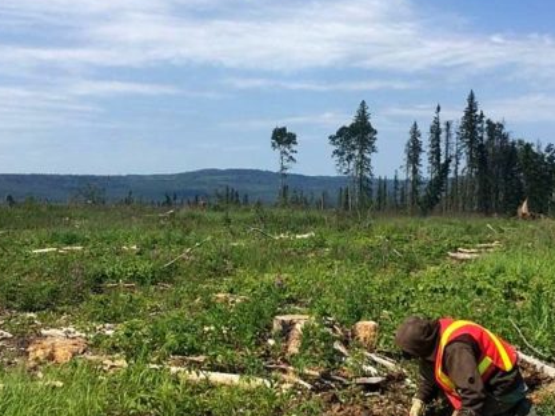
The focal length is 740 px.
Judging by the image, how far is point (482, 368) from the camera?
509 centimetres

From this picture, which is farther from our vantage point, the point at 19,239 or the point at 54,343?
the point at 19,239

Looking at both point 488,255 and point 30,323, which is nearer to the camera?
point 30,323

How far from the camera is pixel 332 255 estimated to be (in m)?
15.1

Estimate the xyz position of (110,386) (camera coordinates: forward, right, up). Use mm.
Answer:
(5864, -1322, -1409)

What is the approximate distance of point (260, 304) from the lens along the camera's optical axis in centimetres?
844

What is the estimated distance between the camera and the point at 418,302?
8.82 meters

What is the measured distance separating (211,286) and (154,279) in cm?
125

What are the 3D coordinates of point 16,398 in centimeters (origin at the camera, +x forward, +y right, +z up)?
(502, -176, -128)

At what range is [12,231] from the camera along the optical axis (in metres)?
20.4

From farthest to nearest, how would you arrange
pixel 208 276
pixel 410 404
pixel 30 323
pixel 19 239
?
pixel 19 239
pixel 208 276
pixel 30 323
pixel 410 404

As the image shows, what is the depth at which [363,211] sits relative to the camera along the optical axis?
31.8 meters

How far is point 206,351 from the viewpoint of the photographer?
7156 mm

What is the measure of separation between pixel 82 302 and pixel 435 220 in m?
21.1

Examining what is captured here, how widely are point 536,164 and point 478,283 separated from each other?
7223 cm

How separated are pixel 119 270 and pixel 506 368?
28.1 ft

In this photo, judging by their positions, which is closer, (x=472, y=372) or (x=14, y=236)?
(x=472, y=372)

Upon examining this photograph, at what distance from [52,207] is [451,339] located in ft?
91.9

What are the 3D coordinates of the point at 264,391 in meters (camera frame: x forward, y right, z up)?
(5.90, -0.10, -1.47)

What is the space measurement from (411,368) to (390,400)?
0.52 meters

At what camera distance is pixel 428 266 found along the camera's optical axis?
45.7ft

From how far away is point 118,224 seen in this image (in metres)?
23.8

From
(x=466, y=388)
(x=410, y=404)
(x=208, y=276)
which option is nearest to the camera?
(x=466, y=388)
